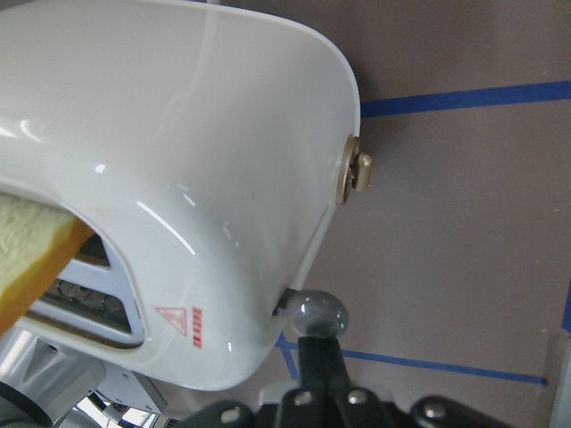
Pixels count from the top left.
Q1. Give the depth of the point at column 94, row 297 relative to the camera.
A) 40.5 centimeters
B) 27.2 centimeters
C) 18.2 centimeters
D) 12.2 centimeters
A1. C

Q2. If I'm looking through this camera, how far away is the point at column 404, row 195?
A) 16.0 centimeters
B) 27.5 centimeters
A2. B

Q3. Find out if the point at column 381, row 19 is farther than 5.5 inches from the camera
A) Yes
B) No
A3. A

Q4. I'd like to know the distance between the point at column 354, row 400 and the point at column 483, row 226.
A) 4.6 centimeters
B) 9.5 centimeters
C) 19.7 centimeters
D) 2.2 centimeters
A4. C

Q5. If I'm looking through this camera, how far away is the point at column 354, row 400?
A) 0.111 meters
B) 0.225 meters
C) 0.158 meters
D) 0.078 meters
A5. A

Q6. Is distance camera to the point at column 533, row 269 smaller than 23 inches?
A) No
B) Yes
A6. B

